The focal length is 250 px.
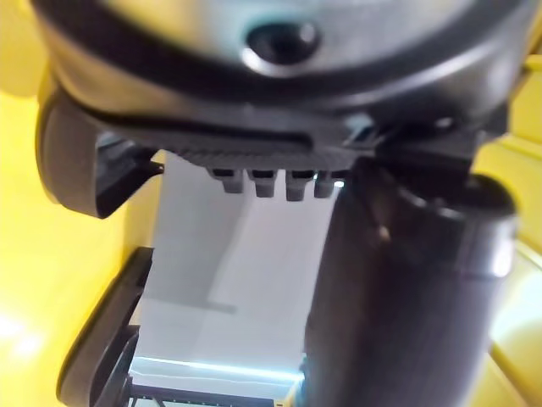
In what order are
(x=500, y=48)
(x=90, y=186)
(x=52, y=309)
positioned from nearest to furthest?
1. (x=500, y=48)
2. (x=90, y=186)
3. (x=52, y=309)

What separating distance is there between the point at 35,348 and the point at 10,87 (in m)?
0.27

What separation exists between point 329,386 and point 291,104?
0.06 metres

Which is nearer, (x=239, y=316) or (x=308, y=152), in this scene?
(x=308, y=152)

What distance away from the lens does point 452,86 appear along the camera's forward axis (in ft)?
0.14

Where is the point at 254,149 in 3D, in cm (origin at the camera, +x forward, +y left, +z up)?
(6.1, 0.7, 1.7)

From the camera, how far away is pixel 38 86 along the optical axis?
18.2cm

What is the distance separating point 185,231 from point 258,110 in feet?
2.15

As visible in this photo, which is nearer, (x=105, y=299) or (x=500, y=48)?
(x=500, y=48)

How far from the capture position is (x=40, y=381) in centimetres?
29.7

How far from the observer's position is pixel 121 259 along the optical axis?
48.2cm

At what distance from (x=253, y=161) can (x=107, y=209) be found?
221 mm

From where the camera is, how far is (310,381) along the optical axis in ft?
0.23

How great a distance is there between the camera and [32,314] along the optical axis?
9.98 inches

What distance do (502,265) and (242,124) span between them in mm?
51

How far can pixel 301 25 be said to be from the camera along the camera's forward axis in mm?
38

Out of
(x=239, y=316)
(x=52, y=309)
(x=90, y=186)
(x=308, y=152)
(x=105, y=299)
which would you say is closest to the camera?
(x=308, y=152)

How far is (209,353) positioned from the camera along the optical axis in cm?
81.5

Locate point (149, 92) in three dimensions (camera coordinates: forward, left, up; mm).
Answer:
(45, 24, 23)

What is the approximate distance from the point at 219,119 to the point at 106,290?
495mm

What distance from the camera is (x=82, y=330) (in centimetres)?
37.1

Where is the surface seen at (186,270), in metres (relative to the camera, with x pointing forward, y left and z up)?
(0.699, 0.265, -0.146)
